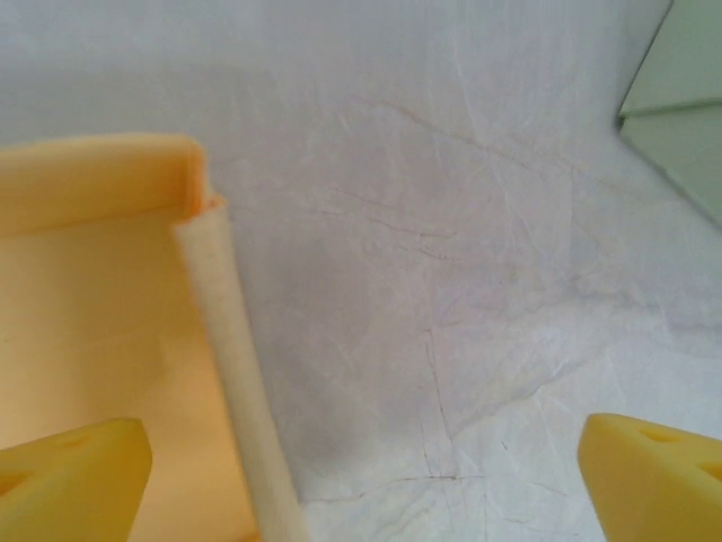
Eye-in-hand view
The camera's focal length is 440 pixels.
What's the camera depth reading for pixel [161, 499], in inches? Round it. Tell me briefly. Along the camera's viewing axis, pixel [161, 499] is 5 inches out.
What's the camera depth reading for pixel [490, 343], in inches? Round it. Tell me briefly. Along the camera's viewing axis, pixel [490, 343] is 6 inches out.
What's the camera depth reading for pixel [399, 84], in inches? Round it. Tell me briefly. Along the camera's viewing axis, pixel [399, 84] is 5 inches out.
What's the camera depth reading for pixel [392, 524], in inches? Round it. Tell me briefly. Along the camera's viewing axis, pixel [392, 524] is 6 inches out.
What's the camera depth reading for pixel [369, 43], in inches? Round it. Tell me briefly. Along the camera's viewing axis, pixel [369, 43] is 5 inches out.
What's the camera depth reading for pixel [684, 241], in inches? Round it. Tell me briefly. Along the camera's viewing axis, pixel [684, 241] is 7 inches out.
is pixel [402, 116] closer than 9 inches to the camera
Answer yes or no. Yes.
